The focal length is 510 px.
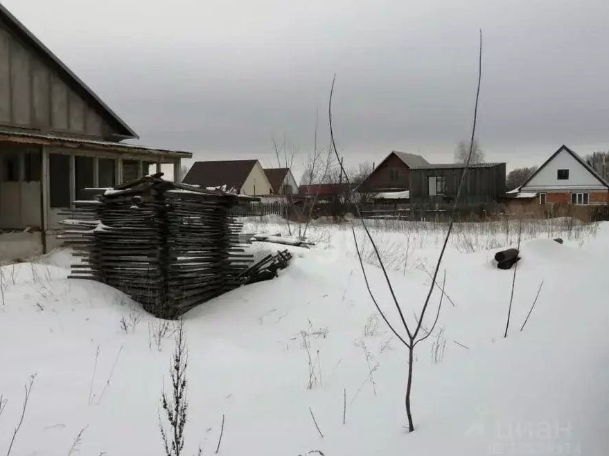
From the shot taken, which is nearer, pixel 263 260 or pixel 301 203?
pixel 263 260

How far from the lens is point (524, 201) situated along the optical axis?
119ft

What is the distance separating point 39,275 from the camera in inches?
316

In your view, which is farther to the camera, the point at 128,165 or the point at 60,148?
the point at 128,165

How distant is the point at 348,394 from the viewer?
4594 mm

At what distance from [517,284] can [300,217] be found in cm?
1250

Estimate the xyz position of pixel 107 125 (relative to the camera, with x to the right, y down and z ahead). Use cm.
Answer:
(-616, -319, 1597)

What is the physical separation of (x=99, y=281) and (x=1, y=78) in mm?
8410

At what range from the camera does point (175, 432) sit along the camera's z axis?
8.66ft

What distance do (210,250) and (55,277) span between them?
253cm

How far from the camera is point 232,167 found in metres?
48.0

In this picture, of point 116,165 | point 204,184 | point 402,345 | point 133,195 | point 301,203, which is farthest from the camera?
point 204,184

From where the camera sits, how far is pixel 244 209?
25780 mm

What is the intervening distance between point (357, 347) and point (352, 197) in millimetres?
3180

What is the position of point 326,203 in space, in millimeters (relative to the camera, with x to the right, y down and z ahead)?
(1357, -1477, 31511)

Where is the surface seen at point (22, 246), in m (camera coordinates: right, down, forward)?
(-6.49, 0.43, 11.70)

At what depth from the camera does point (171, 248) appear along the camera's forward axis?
7.71m

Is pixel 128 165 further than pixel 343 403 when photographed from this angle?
Yes

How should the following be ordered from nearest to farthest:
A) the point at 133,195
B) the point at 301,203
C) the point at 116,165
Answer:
the point at 133,195 < the point at 116,165 < the point at 301,203

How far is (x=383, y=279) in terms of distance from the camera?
925cm

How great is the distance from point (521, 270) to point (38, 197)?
11.2 m

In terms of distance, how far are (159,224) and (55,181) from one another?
8.65 meters

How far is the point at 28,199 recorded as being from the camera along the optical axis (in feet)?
42.4
